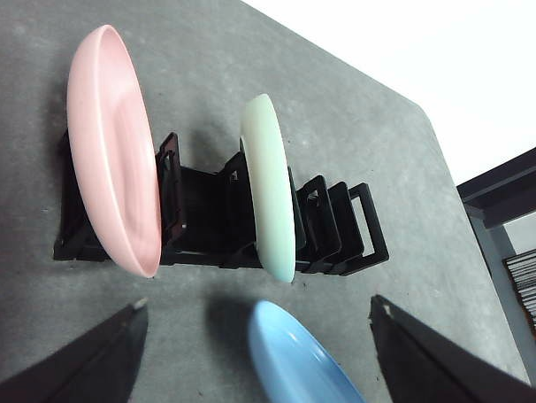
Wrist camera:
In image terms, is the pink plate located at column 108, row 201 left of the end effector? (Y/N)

Y

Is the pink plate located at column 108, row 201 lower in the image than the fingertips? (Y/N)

N

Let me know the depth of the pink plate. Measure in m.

Roughly 0.248 meters

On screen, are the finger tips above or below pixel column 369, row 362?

Above

